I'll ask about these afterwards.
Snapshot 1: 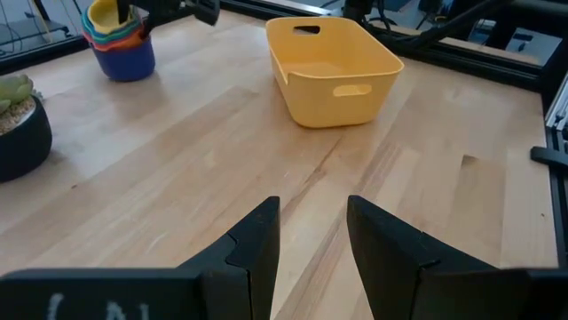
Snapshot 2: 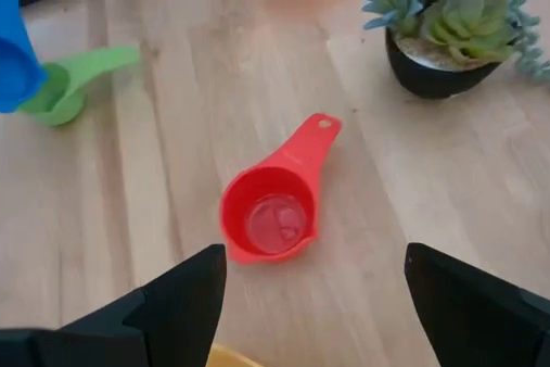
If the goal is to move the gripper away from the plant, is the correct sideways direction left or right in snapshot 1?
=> right
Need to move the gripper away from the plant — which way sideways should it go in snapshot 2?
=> left
